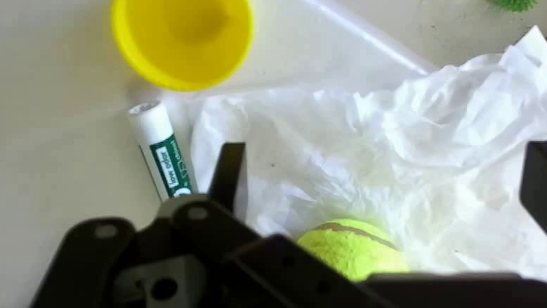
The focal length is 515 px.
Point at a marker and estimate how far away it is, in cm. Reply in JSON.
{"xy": [162, 153], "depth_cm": 25.5}
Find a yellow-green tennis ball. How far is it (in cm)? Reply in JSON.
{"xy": [354, 250], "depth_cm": 24.6}
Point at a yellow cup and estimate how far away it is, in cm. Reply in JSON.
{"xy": [182, 19], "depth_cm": 24.5}
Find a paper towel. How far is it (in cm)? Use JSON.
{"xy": [435, 124], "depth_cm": 26.4}
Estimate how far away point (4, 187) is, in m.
0.279
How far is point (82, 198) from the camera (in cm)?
28.2
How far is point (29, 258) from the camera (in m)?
0.295
